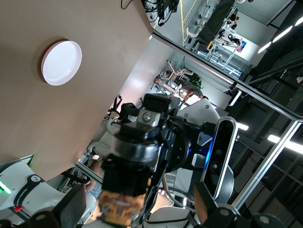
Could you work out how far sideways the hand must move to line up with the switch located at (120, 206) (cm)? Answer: left 2.7
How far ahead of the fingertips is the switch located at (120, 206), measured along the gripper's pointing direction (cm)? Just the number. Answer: 4.2
